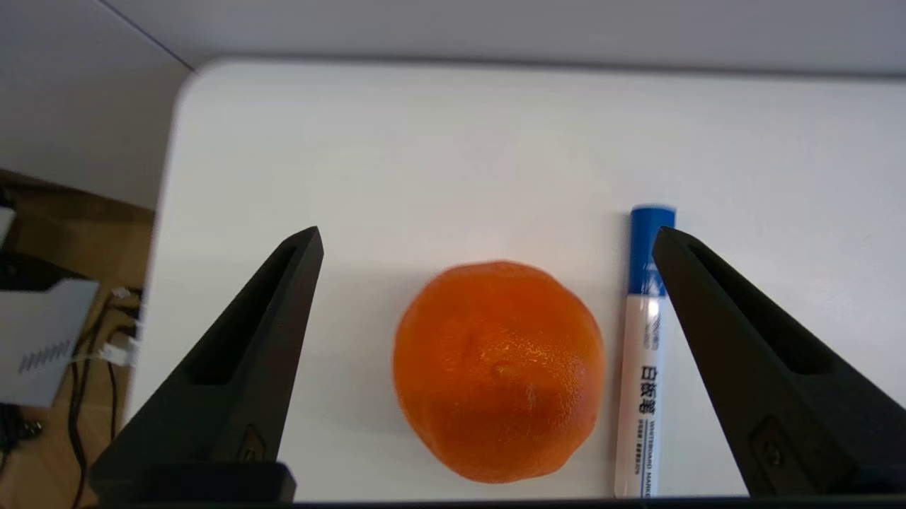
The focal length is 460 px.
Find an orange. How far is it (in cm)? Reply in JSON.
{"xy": [498, 370], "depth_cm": 13.7}
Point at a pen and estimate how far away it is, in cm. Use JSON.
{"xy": [643, 353], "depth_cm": 18.9}
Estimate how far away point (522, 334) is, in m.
0.138
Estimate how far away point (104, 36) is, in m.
0.230
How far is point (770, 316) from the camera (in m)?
0.088
